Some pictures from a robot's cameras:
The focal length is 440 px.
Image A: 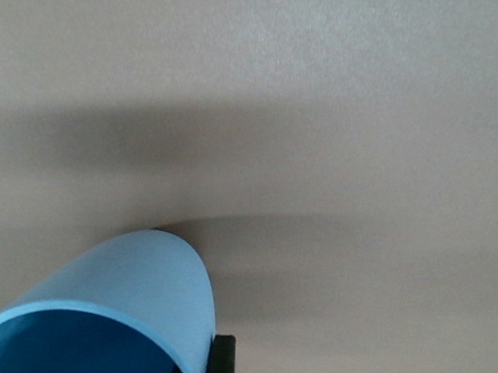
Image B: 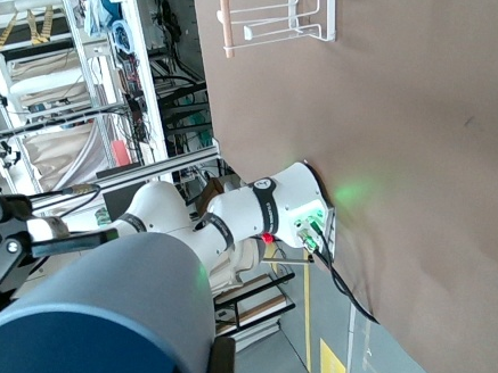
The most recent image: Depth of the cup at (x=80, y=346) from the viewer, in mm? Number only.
178
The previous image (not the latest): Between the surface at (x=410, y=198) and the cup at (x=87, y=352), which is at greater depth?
surface at (x=410, y=198)
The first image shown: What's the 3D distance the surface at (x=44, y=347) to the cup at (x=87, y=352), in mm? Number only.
21
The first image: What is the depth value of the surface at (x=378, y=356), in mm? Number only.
237
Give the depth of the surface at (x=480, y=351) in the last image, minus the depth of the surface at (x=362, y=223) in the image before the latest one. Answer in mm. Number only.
473
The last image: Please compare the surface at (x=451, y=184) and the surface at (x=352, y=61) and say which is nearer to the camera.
surface at (x=451, y=184)
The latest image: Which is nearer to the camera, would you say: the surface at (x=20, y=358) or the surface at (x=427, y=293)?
surface at (x=20, y=358)
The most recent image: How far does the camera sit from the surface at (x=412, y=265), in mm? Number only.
791
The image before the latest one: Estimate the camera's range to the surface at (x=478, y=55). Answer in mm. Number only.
201
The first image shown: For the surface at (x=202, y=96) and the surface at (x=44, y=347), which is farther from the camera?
surface at (x=202, y=96)
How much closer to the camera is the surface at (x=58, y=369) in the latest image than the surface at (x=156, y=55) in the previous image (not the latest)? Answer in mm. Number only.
31
